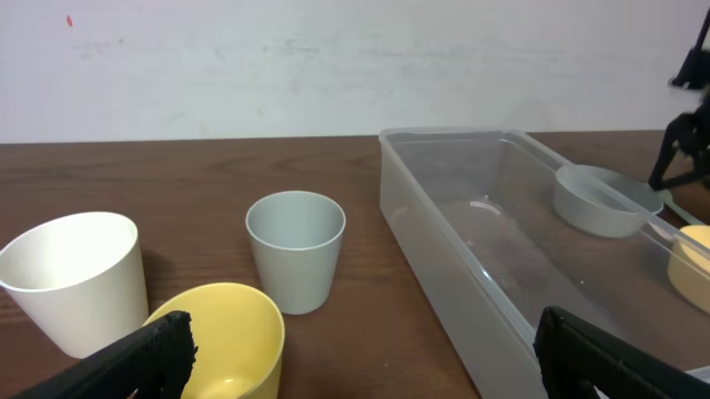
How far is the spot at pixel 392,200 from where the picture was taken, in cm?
39.3 centimeters.
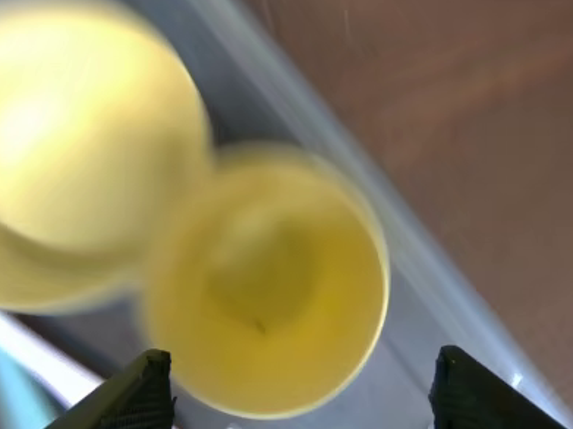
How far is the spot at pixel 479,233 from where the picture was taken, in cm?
25.2 centimeters.
